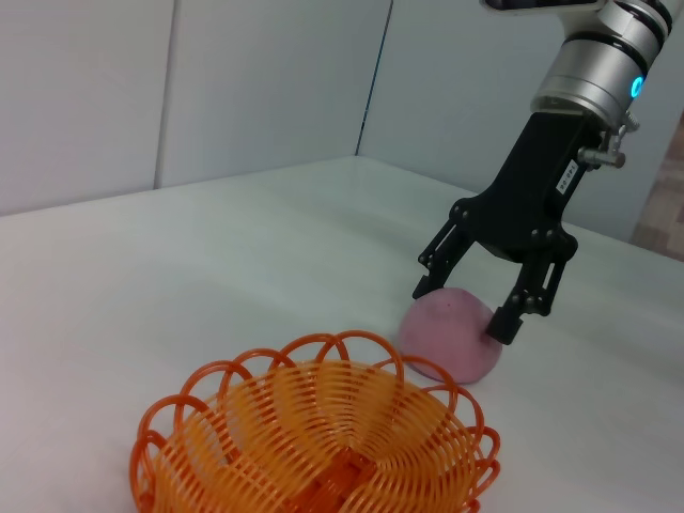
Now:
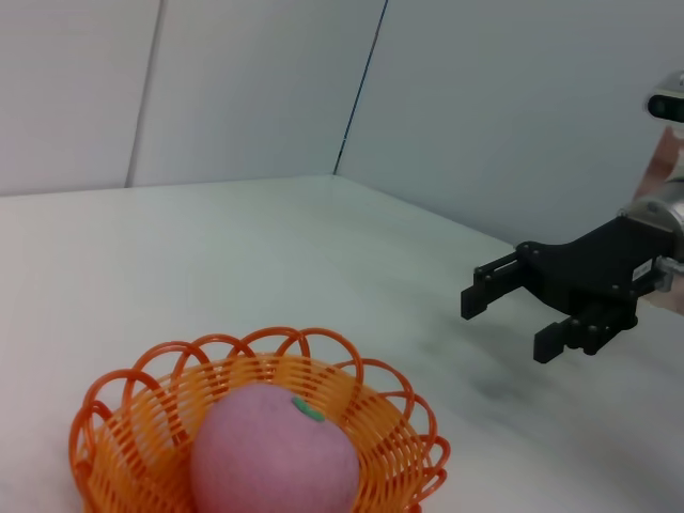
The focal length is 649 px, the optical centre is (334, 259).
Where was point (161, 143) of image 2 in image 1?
[183, 145]
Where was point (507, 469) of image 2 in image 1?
[554, 453]
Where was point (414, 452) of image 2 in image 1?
[463, 445]
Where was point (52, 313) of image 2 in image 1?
[96, 334]
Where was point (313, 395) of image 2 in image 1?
[356, 398]
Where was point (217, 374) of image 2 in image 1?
[261, 388]
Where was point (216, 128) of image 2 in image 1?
[235, 123]
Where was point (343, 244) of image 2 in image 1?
[371, 228]
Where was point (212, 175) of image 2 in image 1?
[235, 170]
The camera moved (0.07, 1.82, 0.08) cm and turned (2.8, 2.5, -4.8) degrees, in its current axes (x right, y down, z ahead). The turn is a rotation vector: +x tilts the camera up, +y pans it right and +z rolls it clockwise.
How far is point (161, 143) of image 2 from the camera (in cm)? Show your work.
Same point in image 1: (183, 145)
Lens distortion: small
With the camera's turn undone = (183, 145) rotated by (-2.8, -2.5, 4.8) degrees = (163, 163)
Shift in y = 163 - 143 = 20 px
Pixels from centre = 163 - 259 = -96 px
Depth = (focal length * move down - pixels from centre * move ahead) / shift = (649 * 1.82 - (-96) * 0.08) / 20 = (1181.18 - (-7.68)) / 20 = 1188.86 / 20 = 59.4 cm
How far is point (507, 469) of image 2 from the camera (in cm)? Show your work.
Same point in image 1: (554, 453)
Lens distortion: small
With the camera's turn undone = (554, 453) rotated by (-2.8, -2.5, 4.8) degrees = (508, 502)
Shift in y = 502 - 469 = 33 px
Pixels from centre = 502 - 259 = 243 px
Depth = (focal length * move down - pixels from centre * move ahead) / shift = (649 * 1.82 - 243 * 0.08) / 33 = (1181.18 - 19.44) / 33 = 1161.74 / 33 = 35.2 cm
